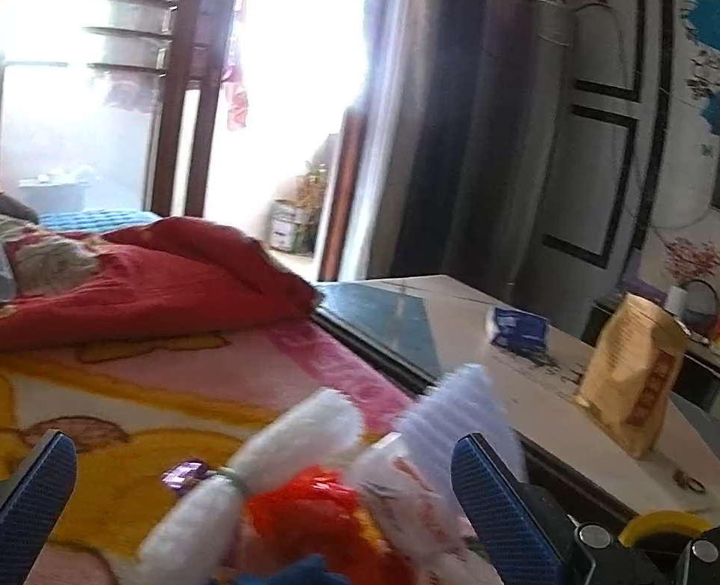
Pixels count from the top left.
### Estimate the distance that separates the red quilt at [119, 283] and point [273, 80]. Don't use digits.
two hundred twenty-two centimetres

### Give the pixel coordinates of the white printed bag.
[434, 560]

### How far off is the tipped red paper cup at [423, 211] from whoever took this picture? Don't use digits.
can't see any tipped red paper cup

